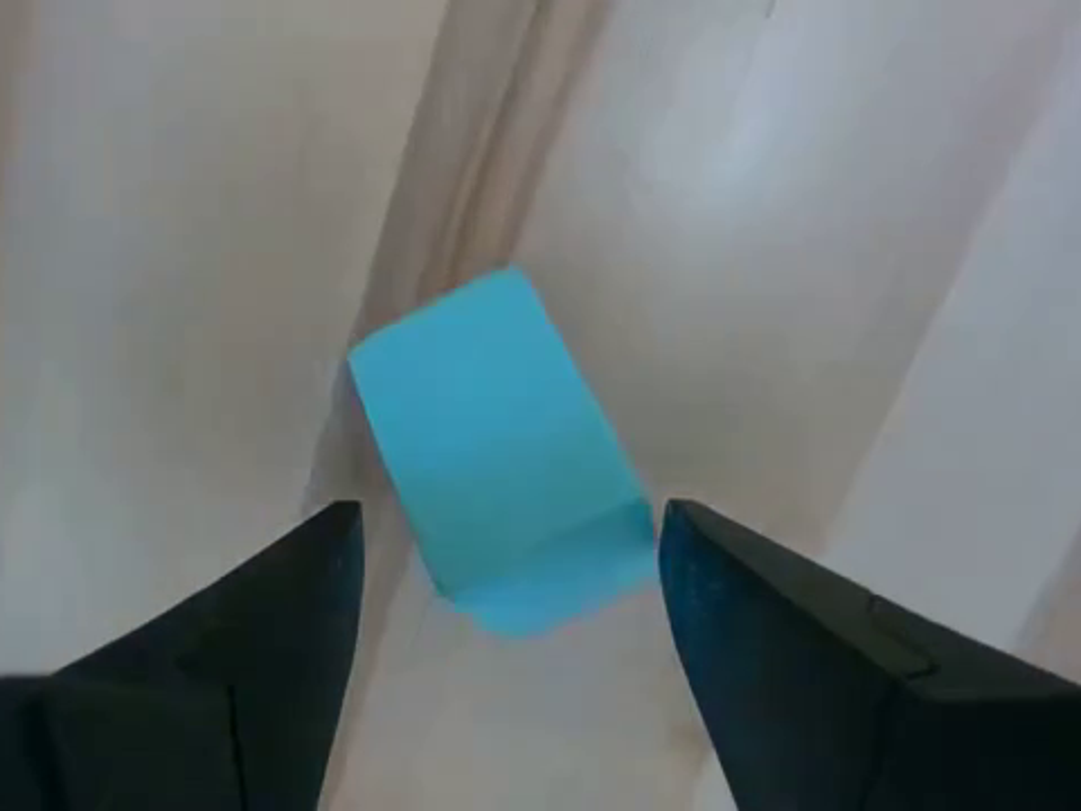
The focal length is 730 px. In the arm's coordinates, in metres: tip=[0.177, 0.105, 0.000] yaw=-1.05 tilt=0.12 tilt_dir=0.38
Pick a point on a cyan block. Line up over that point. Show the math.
Cyan block: at (501, 478)
Going straight down, the gripper lands at: (516, 533)
Error right in the image ≈ -0.003 m
Error up in the image ≈ 0.011 m
Image right, in the arm's axes = (cos(yaw), sin(yaw)) = (cos(-1.05), sin(-1.05)) = (0.498, -0.867)
Image up, in the arm's axes = (-sin(yaw), cos(yaw)) = (0.867, 0.498)
Move = error right × image right + error up × image up = -0.003 × (0.498, -0.867) + 0.011 × (0.867, 0.498) = (0.008, 0.008) m
New position = tip + move = (0.177, 0.105) + (0.008, 0.008) = (0.185, 0.113) m
Length of the move = √(0.008² + 0.008²) = 0.011 m
Lined up before moving (within 0.02 m)? 0.011 < 0.02, so yes
